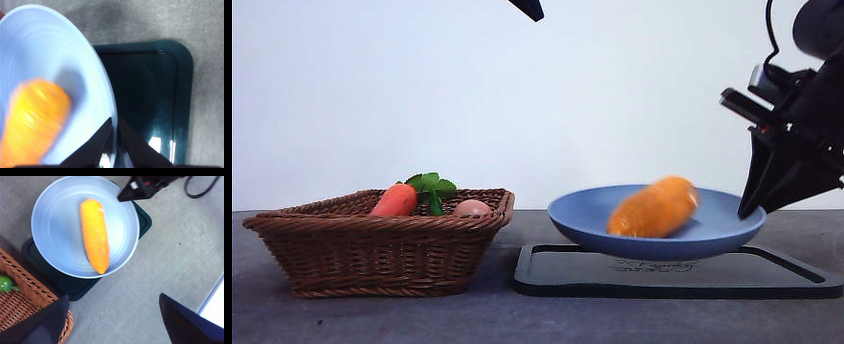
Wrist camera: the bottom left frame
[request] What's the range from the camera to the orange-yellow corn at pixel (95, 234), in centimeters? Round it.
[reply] About 29 cm.
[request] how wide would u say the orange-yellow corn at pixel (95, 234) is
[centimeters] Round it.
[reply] About 5 cm.
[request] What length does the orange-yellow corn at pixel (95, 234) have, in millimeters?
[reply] About 145 mm.
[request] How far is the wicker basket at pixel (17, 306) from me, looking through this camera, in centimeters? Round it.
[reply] About 30 cm.
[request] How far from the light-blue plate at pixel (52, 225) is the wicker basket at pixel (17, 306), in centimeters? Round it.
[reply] About 17 cm.
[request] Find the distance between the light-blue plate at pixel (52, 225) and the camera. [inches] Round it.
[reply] About 13 in.
